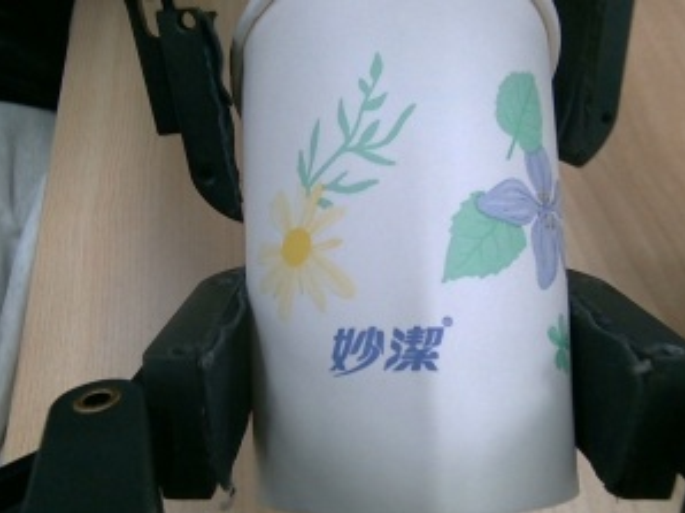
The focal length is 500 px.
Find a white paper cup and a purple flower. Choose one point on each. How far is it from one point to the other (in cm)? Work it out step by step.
White paper cup: pixel (403, 215), depth ≈ 7.0 cm
Purple flower: pixel (509, 203), depth ≈ 7.2 cm
Gap across the image ≈ 1.6 cm
Depth gap = 7.2 - 7.0 = 0.2 cm
Straight-line distance = sqrt(gap across the image^2 + depth gap^2) = sqrt(1.6^2 + 0.2^2) = 1.6 cm
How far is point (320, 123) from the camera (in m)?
0.073
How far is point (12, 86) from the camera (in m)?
0.260
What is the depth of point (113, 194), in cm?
22.8
